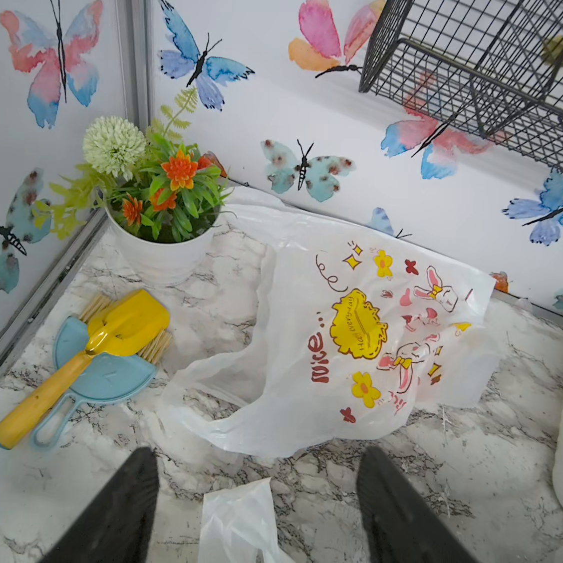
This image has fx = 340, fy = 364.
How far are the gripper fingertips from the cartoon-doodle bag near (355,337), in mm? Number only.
323
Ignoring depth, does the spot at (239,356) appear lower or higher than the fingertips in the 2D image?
higher
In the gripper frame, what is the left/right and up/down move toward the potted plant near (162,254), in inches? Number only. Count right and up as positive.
(-3.8, -2.5)
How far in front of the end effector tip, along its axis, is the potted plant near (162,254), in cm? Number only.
27.2
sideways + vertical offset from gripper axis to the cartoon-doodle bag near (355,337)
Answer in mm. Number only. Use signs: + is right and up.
(120, -157)
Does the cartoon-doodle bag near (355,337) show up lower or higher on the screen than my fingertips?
higher
